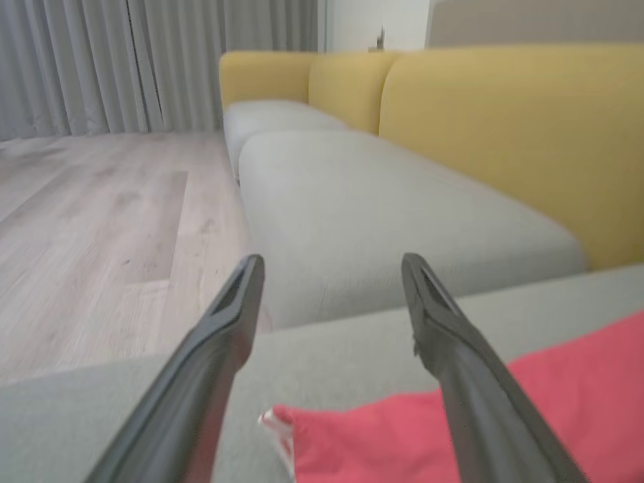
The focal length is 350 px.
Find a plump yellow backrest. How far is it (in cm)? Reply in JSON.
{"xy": [617, 132], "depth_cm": 61.5}
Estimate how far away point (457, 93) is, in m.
1.025
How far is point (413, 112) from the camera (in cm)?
125.3
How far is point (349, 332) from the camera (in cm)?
35.7
